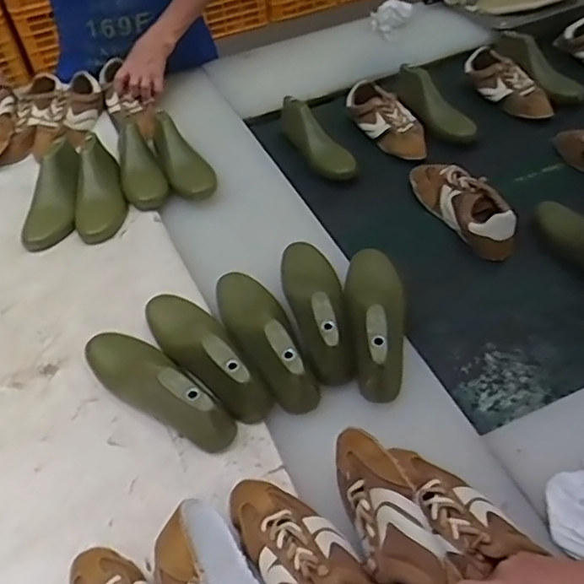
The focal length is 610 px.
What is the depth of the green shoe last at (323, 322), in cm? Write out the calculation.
Opposite edges: (294, 242), (345, 384)
Physical size across the view ≈ 20.9 cm
Size in the image = √((345 - 294)² + (384 - 242)²) = 151 px
Distance from the camera = focal length × physical size / size in the image = 610 × 20.9 / 151 = 84.4 cm
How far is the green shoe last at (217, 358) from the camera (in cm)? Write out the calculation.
Opposite edges: (151, 299), (270, 410)
Physical size across the view ≈ 21.1 cm
Size in the image = √((270 - 151)² + (410 - 299)²) = 163 px
Distance from the camera = focal length × physical size / size in the image = 610 × 21.1 / 163 = 79.0 cm
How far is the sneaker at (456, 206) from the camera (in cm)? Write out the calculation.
Opposite edges: (414, 167), (511, 252)
Physical size across the view ≈ 22.2 cm
Size in the image = √((511 - 414)² + (252 - 167)²) = 129 px
Distance from the camera = focal length × physical size / size in the image = 610 × 22.2 / 129 = 105.0 cm
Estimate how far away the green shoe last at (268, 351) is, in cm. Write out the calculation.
Opposite edges: (224, 274), (316, 408)
Physical size across the view ≈ 21.5 cm
Size in the image = √((316 - 224)² + (408 - 274)²) = 163 px
Distance from the camera = focal length × physical size / size in the image = 610 × 21.5 / 163 = 80.5 cm
